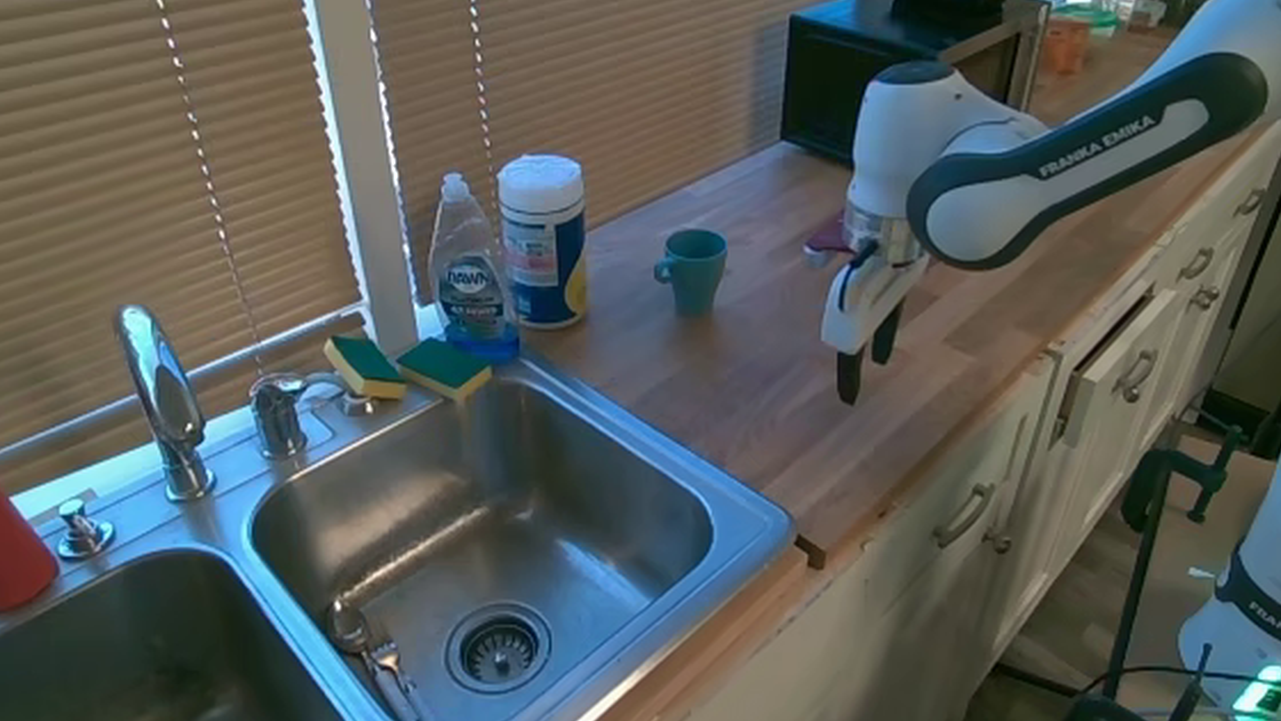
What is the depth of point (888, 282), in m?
0.909
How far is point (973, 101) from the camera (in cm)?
79.6
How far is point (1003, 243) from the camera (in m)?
0.722
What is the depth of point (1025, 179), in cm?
69.9
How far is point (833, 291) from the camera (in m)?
0.860
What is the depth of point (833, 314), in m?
0.866
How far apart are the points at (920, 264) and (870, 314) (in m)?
0.130
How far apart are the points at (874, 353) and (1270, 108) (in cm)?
47.1
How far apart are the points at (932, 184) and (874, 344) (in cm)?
32.2
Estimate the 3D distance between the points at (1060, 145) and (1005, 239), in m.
0.082
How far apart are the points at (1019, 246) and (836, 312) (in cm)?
18.8
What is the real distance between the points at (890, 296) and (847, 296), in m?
0.091
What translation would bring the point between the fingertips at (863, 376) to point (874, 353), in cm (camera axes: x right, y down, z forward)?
2.0, -2.2, 2.7
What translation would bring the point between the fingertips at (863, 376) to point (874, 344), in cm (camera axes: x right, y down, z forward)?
1.9, -3.3, 2.2
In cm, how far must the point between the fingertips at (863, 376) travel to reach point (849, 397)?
4.9
